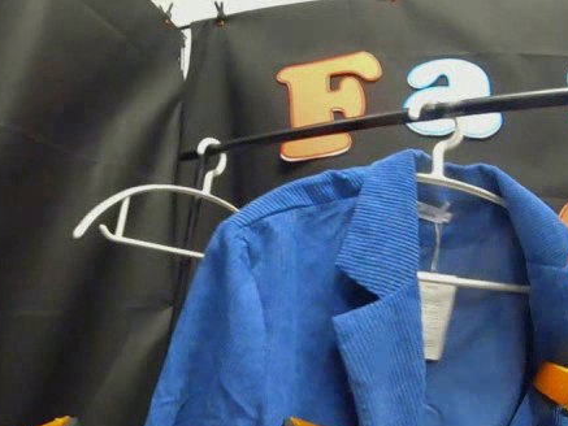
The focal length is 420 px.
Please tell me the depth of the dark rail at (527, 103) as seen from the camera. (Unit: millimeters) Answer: 338 mm
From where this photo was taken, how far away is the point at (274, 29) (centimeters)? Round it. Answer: 117 cm
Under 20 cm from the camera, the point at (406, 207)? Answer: no
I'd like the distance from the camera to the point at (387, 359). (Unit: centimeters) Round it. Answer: 30 cm
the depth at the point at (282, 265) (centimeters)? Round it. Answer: 35 cm
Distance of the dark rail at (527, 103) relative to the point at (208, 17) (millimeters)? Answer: 1282 mm
